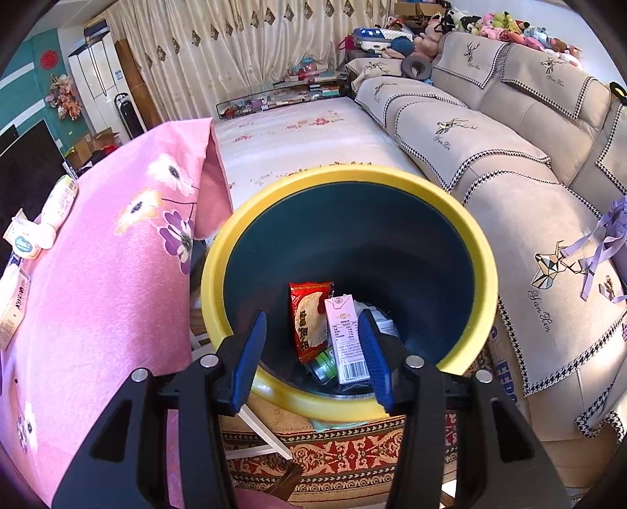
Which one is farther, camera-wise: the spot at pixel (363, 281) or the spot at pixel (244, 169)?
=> The spot at pixel (244, 169)
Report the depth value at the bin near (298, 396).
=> Roughly 11.9cm
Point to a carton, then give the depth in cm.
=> (347, 337), 28.6cm
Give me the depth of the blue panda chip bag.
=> No blue panda chip bag in this image
